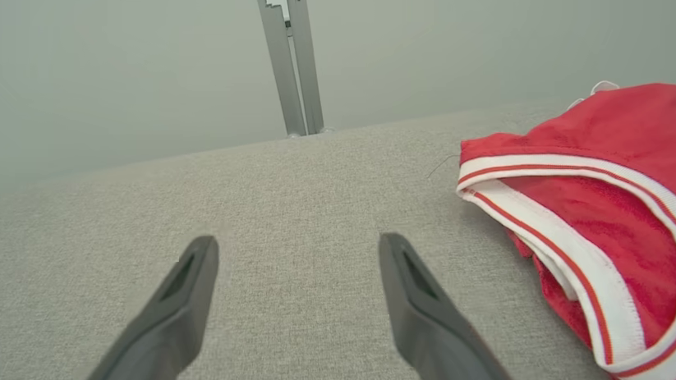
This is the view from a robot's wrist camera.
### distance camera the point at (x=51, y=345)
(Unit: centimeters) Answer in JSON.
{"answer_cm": 24.6}

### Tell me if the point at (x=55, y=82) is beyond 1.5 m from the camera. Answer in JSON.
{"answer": false}

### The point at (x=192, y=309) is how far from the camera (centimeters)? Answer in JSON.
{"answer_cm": 8.0}

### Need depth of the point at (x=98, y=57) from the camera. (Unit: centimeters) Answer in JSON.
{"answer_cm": 68.3}

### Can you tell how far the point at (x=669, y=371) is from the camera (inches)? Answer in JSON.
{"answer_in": 7.2}

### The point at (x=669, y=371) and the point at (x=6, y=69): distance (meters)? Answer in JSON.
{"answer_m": 0.950}

